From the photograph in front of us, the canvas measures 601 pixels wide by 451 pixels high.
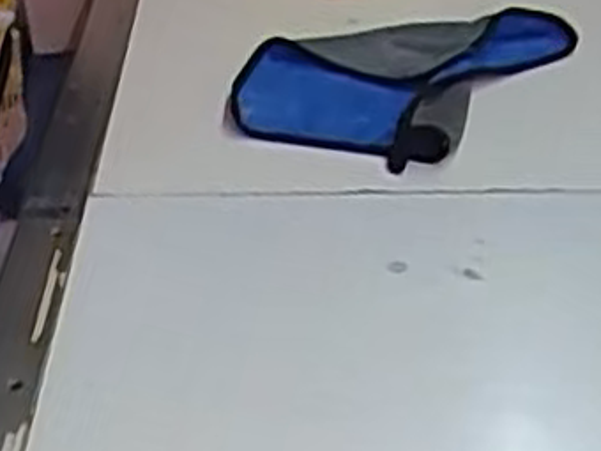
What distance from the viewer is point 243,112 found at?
1086 millimetres

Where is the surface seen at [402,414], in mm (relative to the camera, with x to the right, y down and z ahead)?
(67, 125, 775)

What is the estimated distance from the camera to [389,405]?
79.1cm

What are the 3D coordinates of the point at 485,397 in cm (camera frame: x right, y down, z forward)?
(12.1, 11.2, 76.8)

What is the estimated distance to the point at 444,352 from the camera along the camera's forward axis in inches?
32.47

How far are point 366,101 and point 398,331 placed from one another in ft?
1.20

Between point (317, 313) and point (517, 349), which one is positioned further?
point (317, 313)

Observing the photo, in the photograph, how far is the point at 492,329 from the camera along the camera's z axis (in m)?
0.83

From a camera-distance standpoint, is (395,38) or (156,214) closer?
(156,214)

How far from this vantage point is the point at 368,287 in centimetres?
89.0

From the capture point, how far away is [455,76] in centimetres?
120.6

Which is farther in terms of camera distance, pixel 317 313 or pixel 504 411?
pixel 317 313

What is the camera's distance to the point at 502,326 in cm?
83.7

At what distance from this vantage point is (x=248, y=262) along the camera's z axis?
948 millimetres

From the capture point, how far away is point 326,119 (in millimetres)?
1064

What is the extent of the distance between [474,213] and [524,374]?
0.22m

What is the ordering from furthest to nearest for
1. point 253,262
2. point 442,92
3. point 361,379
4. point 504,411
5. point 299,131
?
point 442,92 → point 299,131 → point 253,262 → point 361,379 → point 504,411

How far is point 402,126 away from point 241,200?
0.18 metres

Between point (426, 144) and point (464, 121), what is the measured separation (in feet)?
0.36

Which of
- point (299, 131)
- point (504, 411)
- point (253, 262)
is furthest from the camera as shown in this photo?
point (299, 131)

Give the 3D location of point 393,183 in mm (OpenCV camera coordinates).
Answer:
(80, -36, 1009)

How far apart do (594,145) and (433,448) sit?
463 millimetres
